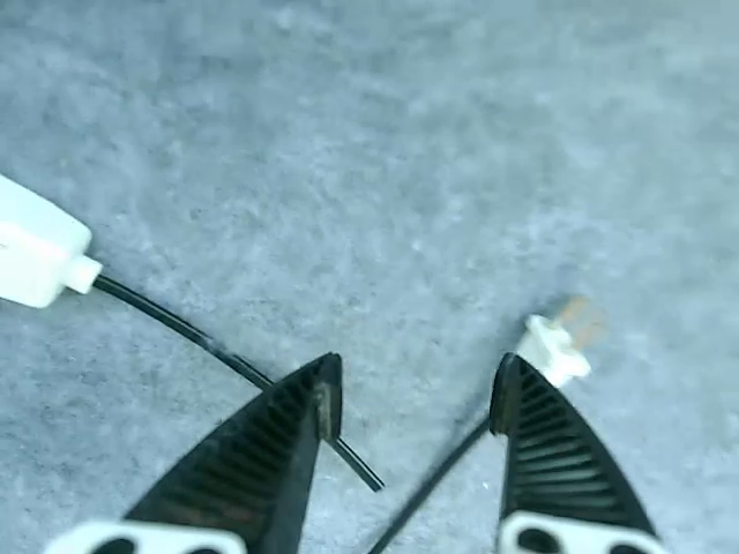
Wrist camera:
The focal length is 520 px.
**Question:** closest to cam between the small white connector @ <553, 347> and the grey carpet @ <462, 139>?
**Answer:** The grey carpet.

**Question:** Compute the depth of the spot at <148, 55> in camera coordinates. Answer in mm.
**Answer:** 138 millimeters.

**Question:** am i right that the spot at <441, 28> is further from camera than the spot at <530, 306>
(yes/no)
**Answer:** No.

